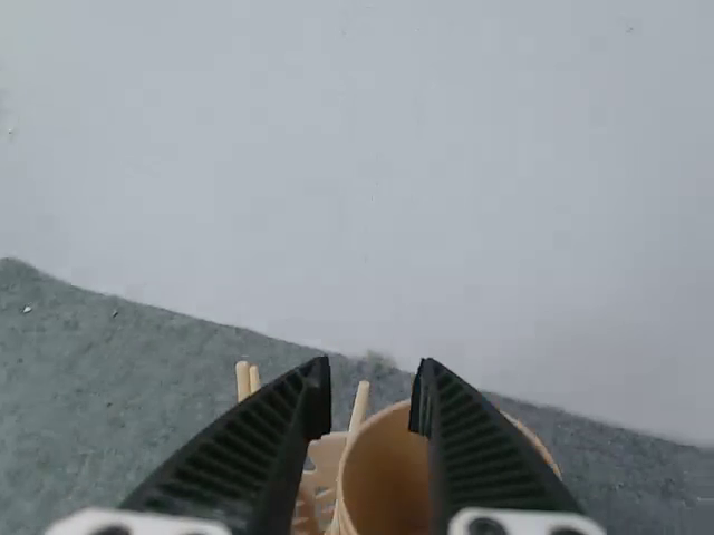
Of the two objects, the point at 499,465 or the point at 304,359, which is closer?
the point at 499,465

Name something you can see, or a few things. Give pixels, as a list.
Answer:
- stacked paper cups [385,486]

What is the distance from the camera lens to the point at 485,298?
436mm

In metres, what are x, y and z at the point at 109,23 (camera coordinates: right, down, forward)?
(-0.208, -0.198, 0.407)

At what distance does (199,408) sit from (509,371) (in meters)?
0.29

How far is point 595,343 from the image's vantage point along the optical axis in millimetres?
427

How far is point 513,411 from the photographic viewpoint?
1.563 feet

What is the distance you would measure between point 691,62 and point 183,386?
478 millimetres

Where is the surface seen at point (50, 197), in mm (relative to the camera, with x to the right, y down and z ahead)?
(-346, -77, 552)

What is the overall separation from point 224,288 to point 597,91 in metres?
0.40

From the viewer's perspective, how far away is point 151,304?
59.5 centimetres

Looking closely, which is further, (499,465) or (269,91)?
(269,91)

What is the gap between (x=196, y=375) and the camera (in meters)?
0.50

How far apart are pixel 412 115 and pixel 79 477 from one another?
383mm

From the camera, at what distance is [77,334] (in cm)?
55.8

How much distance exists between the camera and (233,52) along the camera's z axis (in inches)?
15.21

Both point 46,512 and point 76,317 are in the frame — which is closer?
point 46,512

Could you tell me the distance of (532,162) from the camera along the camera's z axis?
14.05 inches
